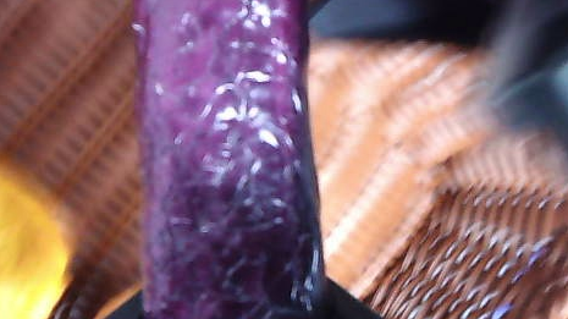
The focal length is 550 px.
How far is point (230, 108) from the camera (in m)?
0.091
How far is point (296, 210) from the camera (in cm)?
9.3
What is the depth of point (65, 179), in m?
0.212
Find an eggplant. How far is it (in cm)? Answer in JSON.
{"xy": [226, 171], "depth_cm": 9.0}
